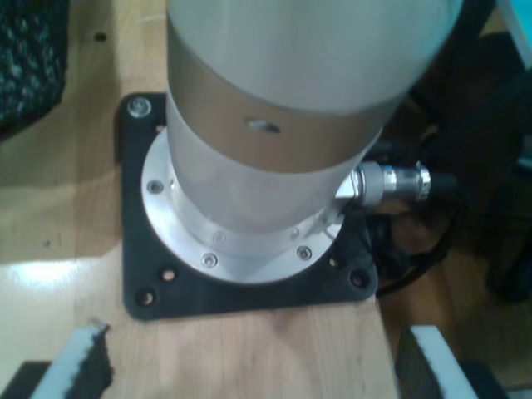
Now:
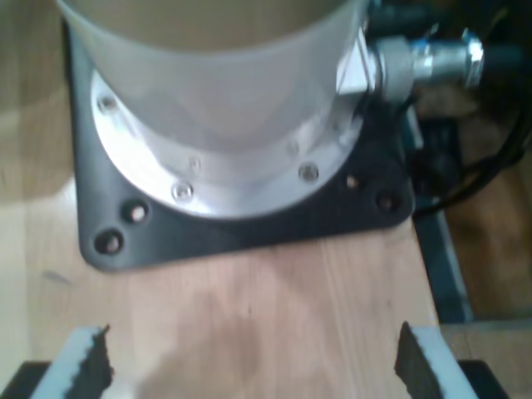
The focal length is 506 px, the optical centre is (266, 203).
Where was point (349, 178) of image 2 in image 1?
[331, 259]
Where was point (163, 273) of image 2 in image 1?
[185, 325]
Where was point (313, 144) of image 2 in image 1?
[309, 231]
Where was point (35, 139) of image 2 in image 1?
[87, 209]
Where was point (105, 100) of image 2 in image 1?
[153, 184]
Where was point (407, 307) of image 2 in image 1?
[372, 363]
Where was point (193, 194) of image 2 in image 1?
[217, 262]
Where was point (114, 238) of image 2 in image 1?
[148, 294]
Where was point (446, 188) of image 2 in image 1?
[401, 273]
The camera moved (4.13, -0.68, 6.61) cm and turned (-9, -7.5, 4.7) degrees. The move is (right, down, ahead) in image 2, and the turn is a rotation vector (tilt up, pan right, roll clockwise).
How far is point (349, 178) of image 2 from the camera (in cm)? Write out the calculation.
Same point in image 1: (331, 259)
Lens distortion: small
Without the rotation = (331, 259) rotated by (9, 7.5, -4.7) degrees = (401, 171)
Shift in x = 401 - 349 = 52 px
Pixels from centre = 401 - 266 = 135 px
Depth = (focal length * move right - pixels from centre * move ahead) / shift = (506 * 4.13 - 135 * 6.61) / 52 = (2089.78 - 892.35) / 52 = 1197.43 / 52 = 23.0 cm
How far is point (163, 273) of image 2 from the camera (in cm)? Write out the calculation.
Same point in image 1: (185, 325)
Lens distortion: small
Without the rotation = (185, 325) rotated by (9, 7.5, -4.7) degrees = (260, 246)
Shift in x = 260 - 163 = 97 px
Pixels from centre = 260 - 266 = -6 px
Depth = (focal length * move right - pixels from centre * move ahead) / shift = (506 * 4.13 - (-6) * 6.61) / 97 = (2089.78 - (-39.66)) / 97 = 2129.44 / 97 = 22.0 cm
